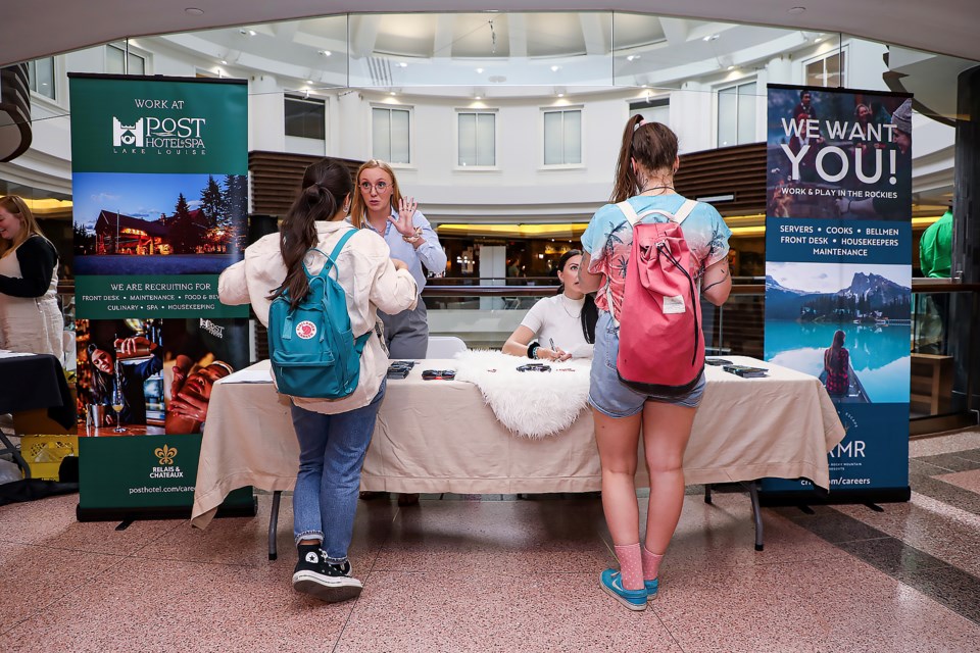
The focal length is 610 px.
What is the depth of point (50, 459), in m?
3.740
